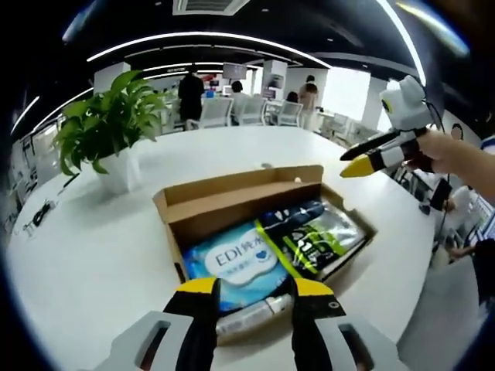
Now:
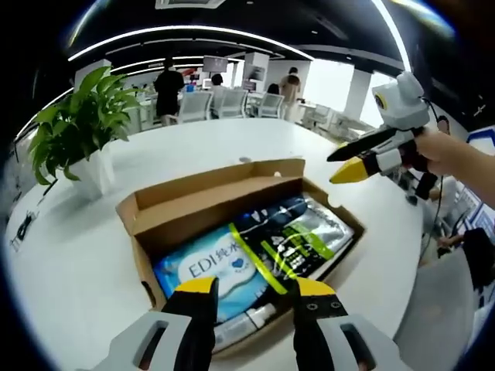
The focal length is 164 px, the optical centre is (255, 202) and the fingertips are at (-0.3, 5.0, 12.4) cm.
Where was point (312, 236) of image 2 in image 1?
[327, 235]
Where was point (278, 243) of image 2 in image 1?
[298, 238]
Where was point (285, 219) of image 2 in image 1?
[304, 218]
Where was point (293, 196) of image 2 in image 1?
[312, 200]
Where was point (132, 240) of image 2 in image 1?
[166, 228]
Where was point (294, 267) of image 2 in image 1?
[311, 260]
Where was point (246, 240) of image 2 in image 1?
[270, 235]
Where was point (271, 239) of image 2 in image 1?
[291, 235]
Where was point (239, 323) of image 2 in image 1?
[258, 310]
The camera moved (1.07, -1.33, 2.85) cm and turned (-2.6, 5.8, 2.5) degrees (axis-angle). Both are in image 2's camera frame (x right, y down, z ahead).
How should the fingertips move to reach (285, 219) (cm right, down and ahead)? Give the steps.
Same point in image 1: (304, 218)
Lens distortion: too large to triangulate
Depth ≈ 24.4 cm
Right of the camera = (x - centre x) · depth / focal length = (285 - 255) · 24.4 / 164 = 4.5 cm
Down from the camera = (y - centre y) · depth / focal length = (219 - 202) · 24.4 / 164 = 2.5 cm
From the fingertips = (right, down, depth) - fingertips = (4.5, 2.5, 24.4) - (-0.3, 5.0, 12.4) = (4.8, -2.5, 12.0) cm
If I closed now, would that point be between the fingertips? no
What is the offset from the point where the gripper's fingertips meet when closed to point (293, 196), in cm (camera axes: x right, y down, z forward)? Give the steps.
Same point in image 1: (312, 200)
Lens distortion: small
With the camera's turn undone = (312, 200) rotated by (2.6, -5.8, -2.5) degrees = (294, 191)
Disparity in y = 191 - 196 = -5 px, too small to triangulate
Depth ≈ 28.8 cm
Right of the camera = (x - centre x) · depth / focal length = (293 - 255) · 28.8 / 164 = 6.7 cm
Down from the camera = (y - centre y) · depth / focal length = (196 - 202) · 28.8 / 164 = -1.1 cm
From the fingertips = (right, down, depth) - fingertips = (6.7, -1.1, 28.8) - (-0.3, 5.0, 12.4) = (7.0, -6.1, 16.4) cm
If I closed now, would that point be between the fingertips? no
